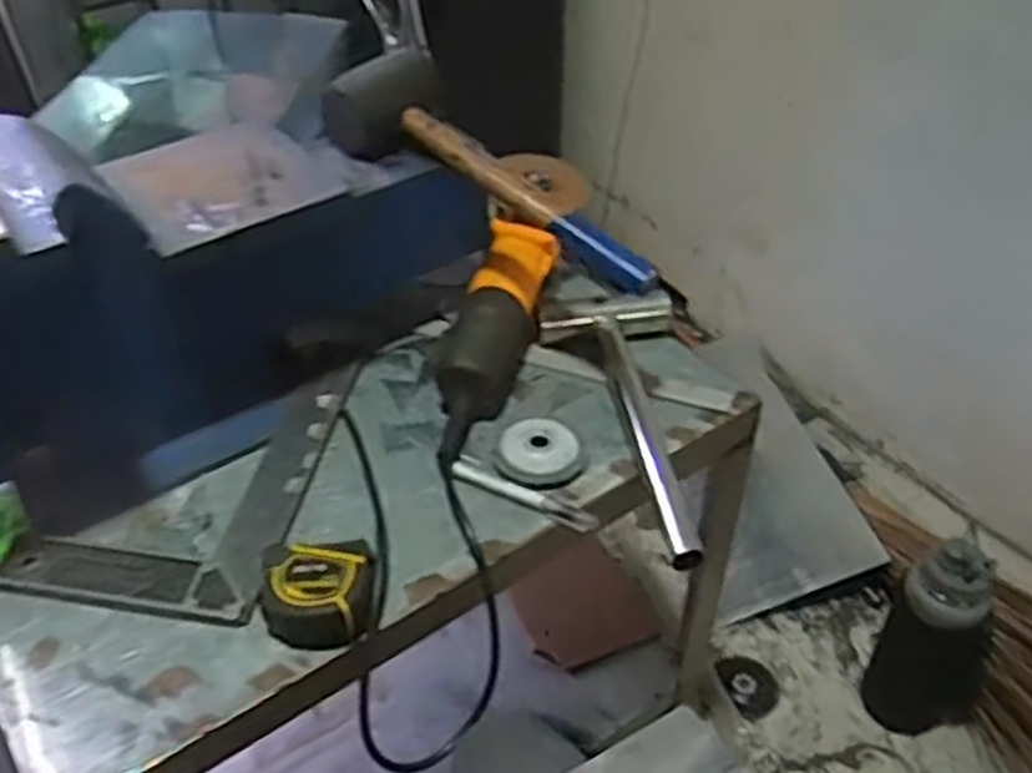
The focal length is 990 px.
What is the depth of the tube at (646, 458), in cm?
80.9
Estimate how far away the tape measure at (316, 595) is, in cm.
67.7
